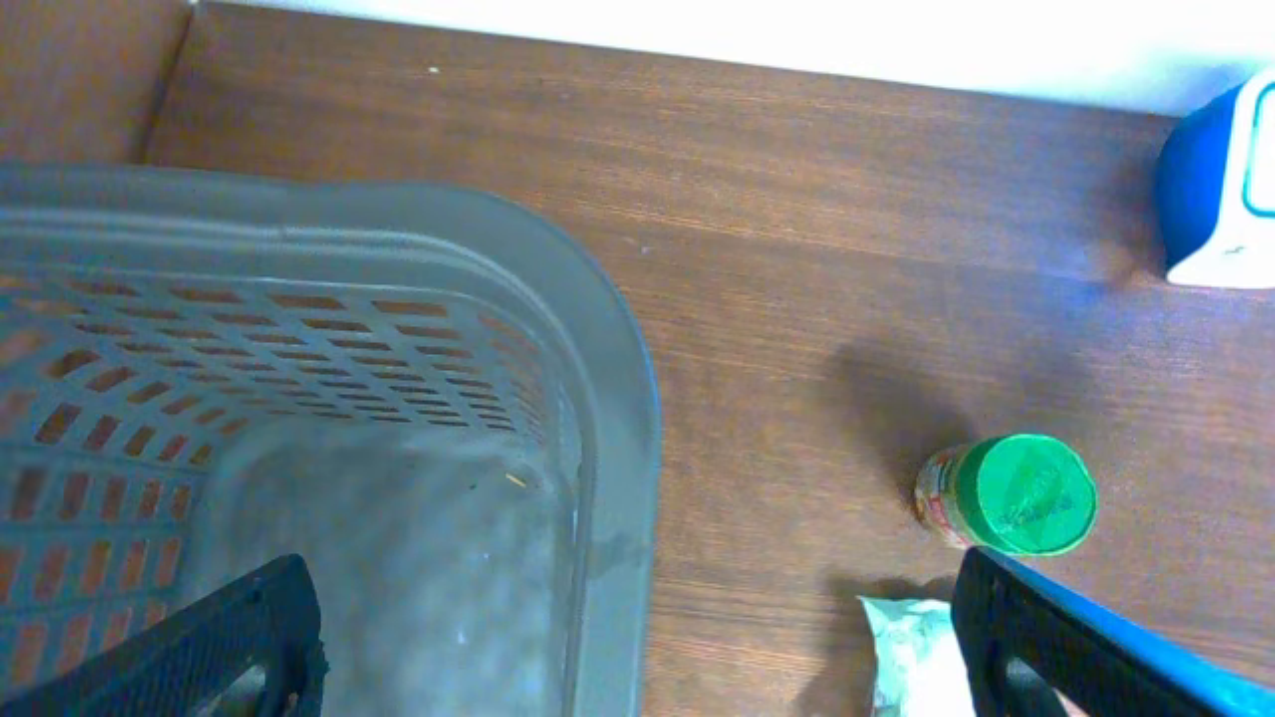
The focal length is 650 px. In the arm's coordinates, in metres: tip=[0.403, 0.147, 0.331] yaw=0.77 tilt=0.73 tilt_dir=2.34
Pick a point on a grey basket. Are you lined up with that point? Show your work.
Grey basket: at (329, 377)
Going straight down, the gripper lands at: (636, 569)
Gap right in the image ≈ -0.154 m
Gap up in the image ≈ 0.084 m
Image right, in the arm's axes = (cos(yaw), sin(yaw)) = (cos(0.77), sin(0.77)) = (0.718, 0.696)
Image up, in the arm's axes = (-sin(yaw), cos(yaw)) = (-0.696, 0.718)
Move = gap right * image right + gap up * image up = -0.154 * (0.718, 0.696) + 0.084 * (-0.696, 0.718) = (-0.169, -0.047) m
Target = tip + move = (0.403, 0.147) + (-0.169, -0.047) = (0.234, 0.100) m
Distance to move = sqrt((-0.169)^2 + (-0.047)^2) = 0.175 m
Lined up (within 0.02 m)? 0.175 >= 0.02, so no
